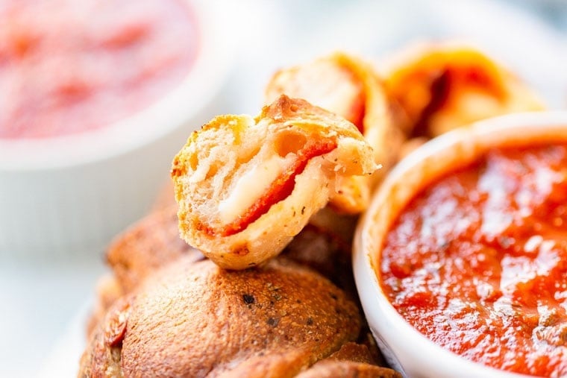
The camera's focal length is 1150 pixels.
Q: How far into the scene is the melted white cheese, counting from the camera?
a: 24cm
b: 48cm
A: a
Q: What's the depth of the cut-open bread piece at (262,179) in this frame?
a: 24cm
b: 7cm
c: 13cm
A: a
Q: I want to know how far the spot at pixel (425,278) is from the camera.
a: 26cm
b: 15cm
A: a
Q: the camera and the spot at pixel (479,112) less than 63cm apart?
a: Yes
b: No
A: a
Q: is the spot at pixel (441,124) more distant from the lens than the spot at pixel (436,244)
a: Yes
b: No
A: a
